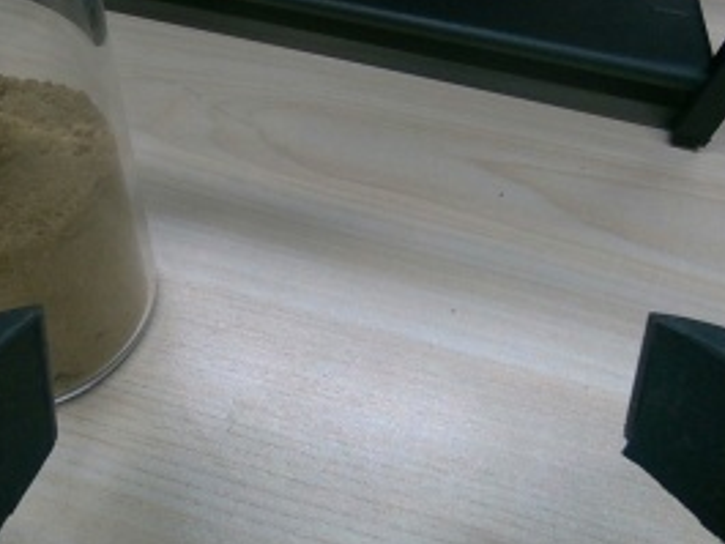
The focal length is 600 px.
How far back from the lens is pixel (403, 124) in inches? No need to be exact.
9 inches

What distance is pixel (414, 438) from the camera at in inches? No need to be exact.
6 inches

Who is nearer to the camera, pixel (173, 515) or pixel (45, 148)?
pixel (45, 148)

Give the depth of pixel (554, 20) relative to the camera. [inches] No need to be exact.
9 inches

Tell me if pixel (17, 258) is nearer to the camera than 2 inches.
no

Camera distance of pixel (584, 518) in inches? No need to be exact.
6 inches

How much distance lies between pixel (173, 515) and pixel (584, 518), point to point in inches? No need to be exact.
4 inches

